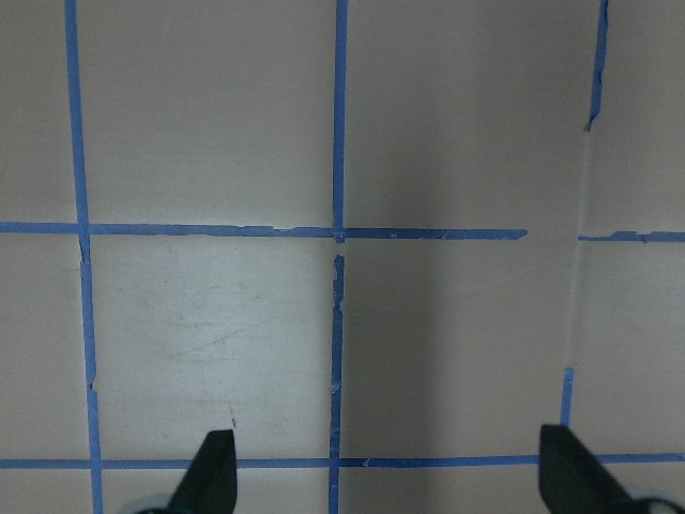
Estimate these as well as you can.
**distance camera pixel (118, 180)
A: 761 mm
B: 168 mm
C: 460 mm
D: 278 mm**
C

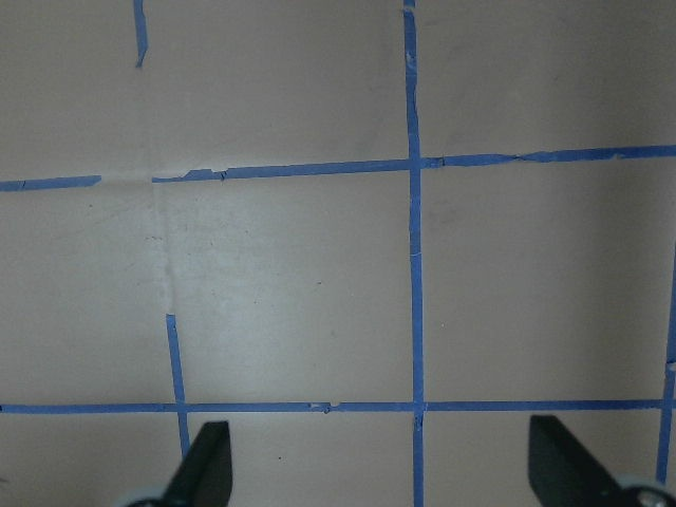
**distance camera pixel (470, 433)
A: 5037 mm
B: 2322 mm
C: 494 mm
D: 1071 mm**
C

